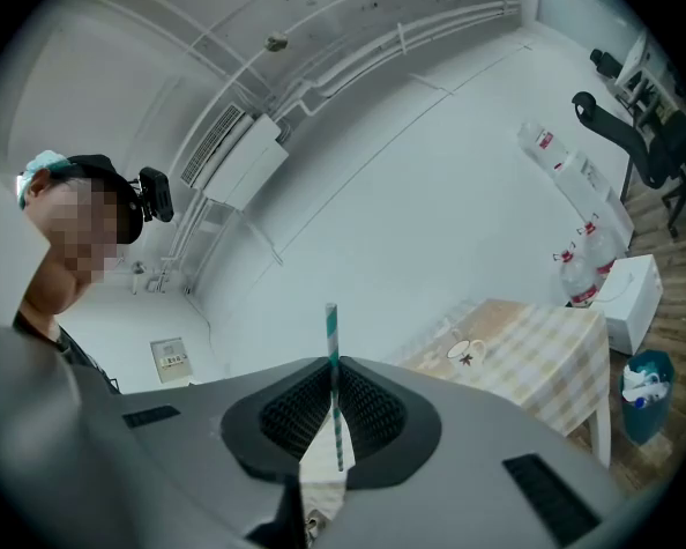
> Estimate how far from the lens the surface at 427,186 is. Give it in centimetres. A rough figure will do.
The depth of the surface at 427,186 is 126 centimetres.
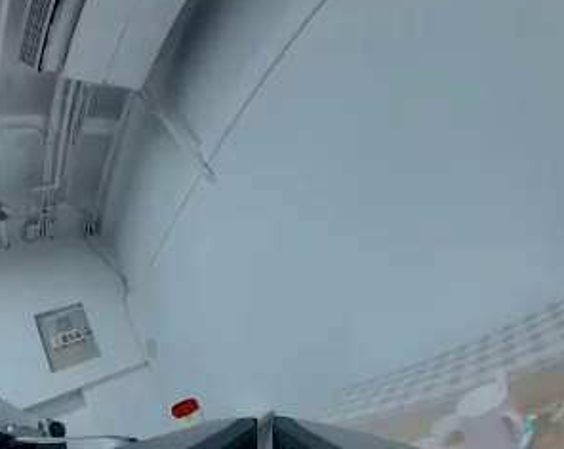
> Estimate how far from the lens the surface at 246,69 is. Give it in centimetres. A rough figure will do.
The depth of the surface at 246,69 is 142 centimetres.
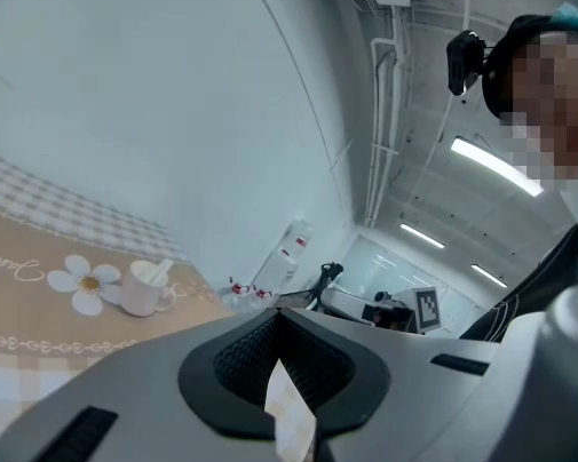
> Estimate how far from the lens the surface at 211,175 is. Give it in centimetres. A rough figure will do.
The depth of the surface at 211,175 is 93 centimetres.
